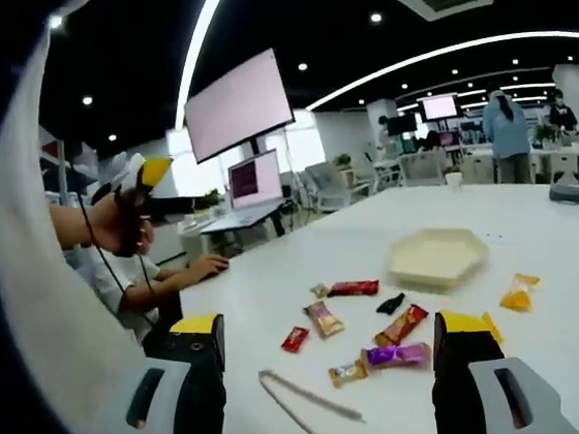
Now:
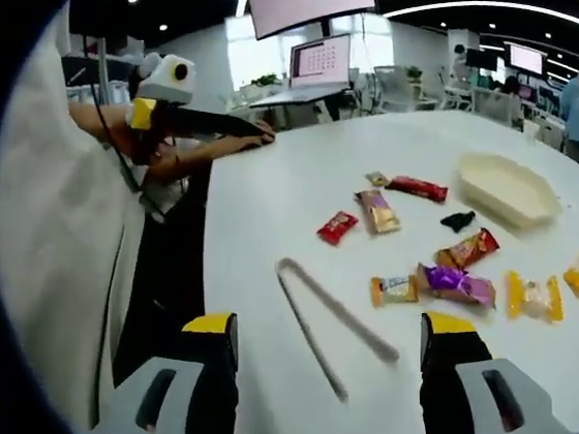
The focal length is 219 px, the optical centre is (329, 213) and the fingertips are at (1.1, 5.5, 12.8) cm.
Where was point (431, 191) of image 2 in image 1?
[364, 288]
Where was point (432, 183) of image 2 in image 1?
[364, 280]
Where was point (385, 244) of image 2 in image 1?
[334, 342]
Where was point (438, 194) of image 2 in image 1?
[371, 288]
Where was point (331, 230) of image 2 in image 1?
[291, 343]
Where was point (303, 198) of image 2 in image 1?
[264, 320]
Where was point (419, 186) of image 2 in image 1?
[353, 287]
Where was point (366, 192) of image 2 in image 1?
[312, 306]
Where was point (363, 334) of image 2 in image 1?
[333, 408]
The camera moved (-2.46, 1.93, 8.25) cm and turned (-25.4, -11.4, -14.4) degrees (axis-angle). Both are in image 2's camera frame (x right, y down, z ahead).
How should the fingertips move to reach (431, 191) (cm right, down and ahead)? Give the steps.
In image 1: (364, 288)
Lens distortion: too large to triangulate
Depth ~ 29.0 cm
Right of the camera ~ 14.6 cm
Down from the camera ~ -3.2 cm
From the fingertips = (right, down, depth) - fingertips = (14.6, -3.2, 29.0) - (1.1, 5.5, 12.8) = (13.5, -8.7, 16.2) cm
If I closed now, would that point be between the fingertips? no
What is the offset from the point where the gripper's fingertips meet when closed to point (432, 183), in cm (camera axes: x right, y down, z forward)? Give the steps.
In image 1: (364, 280)
Lens distortion: too large to triangulate
Depth ~ 30.5 cm
Right of the camera ~ 15.6 cm
Down from the camera ~ -4.6 cm
From the fingertips = (right, down, depth) - fingertips = (15.6, -4.6, 30.5) - (1.1, 5.5, 12.8) = (14.5, -10.1, 17.7) cm
If I closed now, would that point be between the fingertips? no
